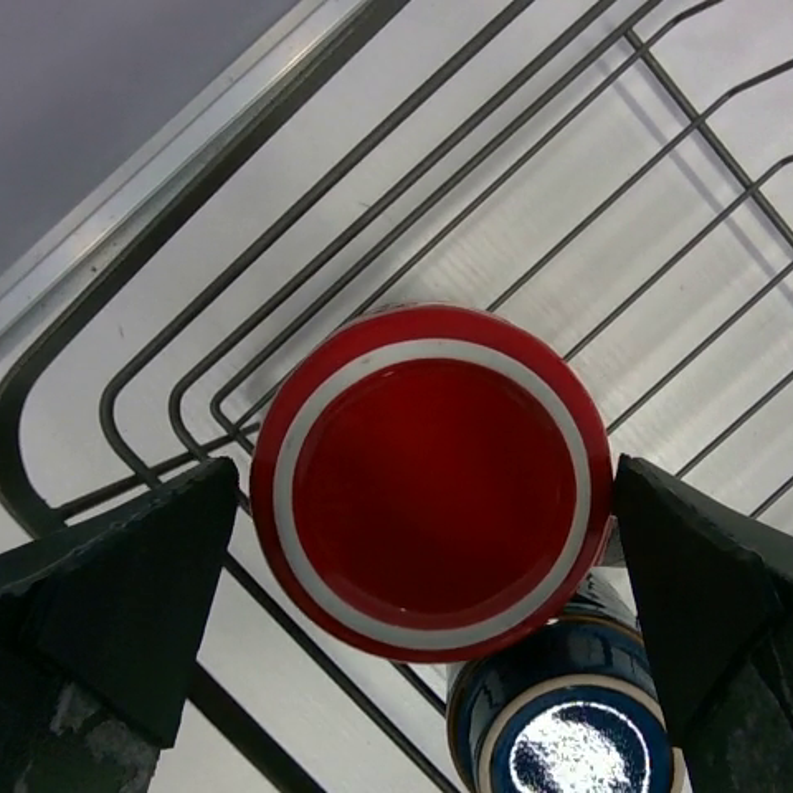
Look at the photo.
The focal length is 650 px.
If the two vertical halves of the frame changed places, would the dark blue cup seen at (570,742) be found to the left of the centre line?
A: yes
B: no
A: yes
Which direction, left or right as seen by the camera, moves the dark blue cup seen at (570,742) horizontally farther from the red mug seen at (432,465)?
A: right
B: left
A: right
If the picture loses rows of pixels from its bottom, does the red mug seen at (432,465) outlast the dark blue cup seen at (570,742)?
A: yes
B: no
A: yes
